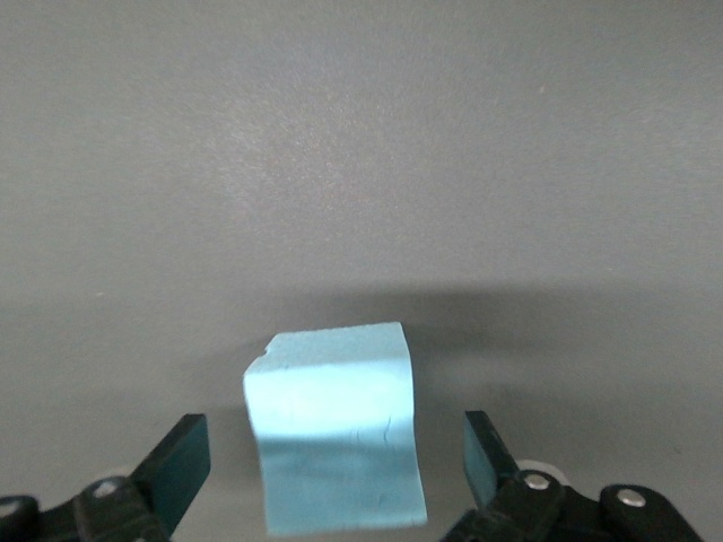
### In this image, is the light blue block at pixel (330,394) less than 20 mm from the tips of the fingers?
Nope

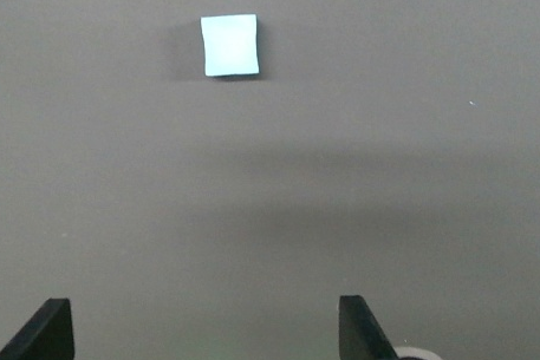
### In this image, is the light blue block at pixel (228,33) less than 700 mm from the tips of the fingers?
Yep

